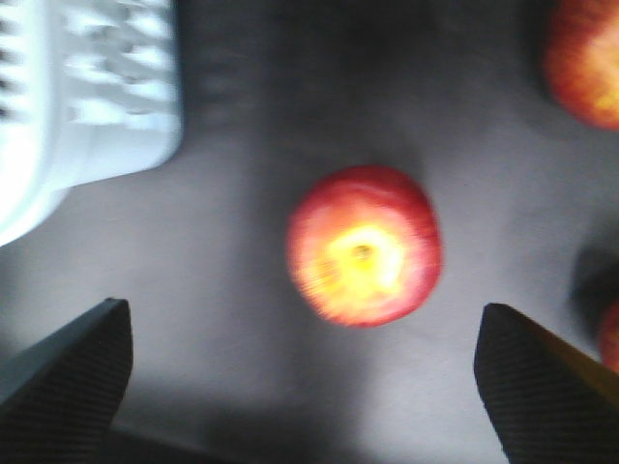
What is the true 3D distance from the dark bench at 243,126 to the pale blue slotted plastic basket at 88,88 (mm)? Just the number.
124
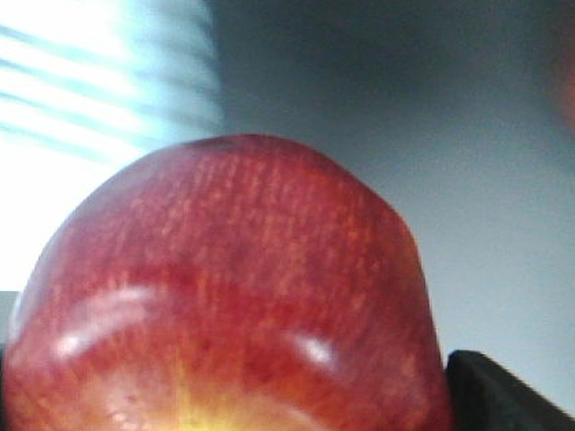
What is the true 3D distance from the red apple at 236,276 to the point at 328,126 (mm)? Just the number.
247
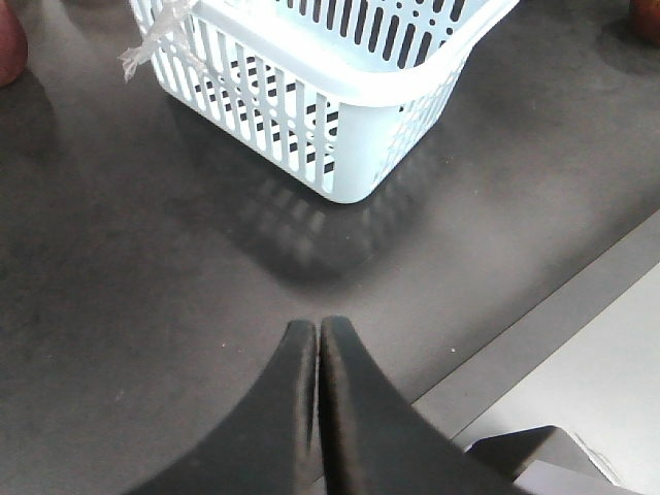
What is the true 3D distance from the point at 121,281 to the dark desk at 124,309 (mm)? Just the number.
23
